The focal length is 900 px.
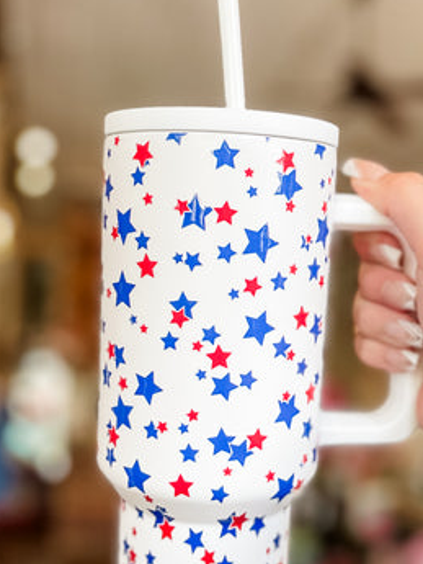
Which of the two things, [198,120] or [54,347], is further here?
[54,347]

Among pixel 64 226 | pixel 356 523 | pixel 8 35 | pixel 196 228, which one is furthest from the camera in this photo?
pixel 64 226

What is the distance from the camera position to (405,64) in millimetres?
4100

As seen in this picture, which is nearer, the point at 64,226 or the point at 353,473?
the point at 353,473

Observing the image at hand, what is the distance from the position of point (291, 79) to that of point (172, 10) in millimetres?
555

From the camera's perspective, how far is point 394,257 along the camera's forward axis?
544mm

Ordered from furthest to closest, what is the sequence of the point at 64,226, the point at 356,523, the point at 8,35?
the point at 64,226 > the point at 8,35 > the point at 356,523

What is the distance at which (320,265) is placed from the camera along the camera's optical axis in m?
0.45

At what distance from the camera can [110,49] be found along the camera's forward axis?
4.02m

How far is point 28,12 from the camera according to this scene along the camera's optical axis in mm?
3928

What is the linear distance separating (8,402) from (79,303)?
0.81 meters

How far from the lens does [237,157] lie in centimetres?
42

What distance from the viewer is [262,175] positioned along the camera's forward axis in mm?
418

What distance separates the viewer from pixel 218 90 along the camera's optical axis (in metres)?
0.62

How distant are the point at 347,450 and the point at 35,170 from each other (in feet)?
8.71

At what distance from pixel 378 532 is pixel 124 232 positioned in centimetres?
302

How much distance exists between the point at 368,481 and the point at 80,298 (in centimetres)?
311

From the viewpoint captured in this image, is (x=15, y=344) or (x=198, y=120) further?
(x=15, y=344)

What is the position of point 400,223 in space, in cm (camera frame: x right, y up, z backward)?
(10, 3, -49)

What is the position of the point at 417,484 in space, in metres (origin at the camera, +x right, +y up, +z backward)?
(0.76, -0.74, -3.28)

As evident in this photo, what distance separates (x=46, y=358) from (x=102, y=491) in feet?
3.41

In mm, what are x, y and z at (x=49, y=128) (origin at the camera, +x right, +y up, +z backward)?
(-687, 653, -3897)

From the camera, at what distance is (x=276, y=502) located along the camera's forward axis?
447mm
